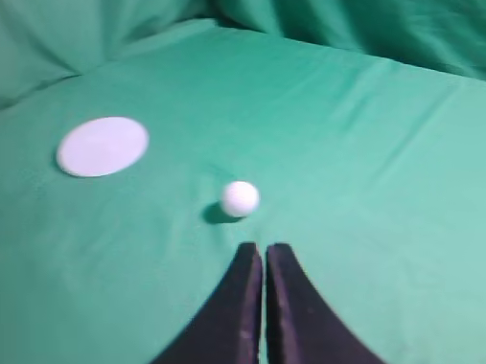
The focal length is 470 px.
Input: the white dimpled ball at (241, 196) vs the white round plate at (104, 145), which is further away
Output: the white round plate
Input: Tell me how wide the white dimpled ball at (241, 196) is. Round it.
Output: 4 cm
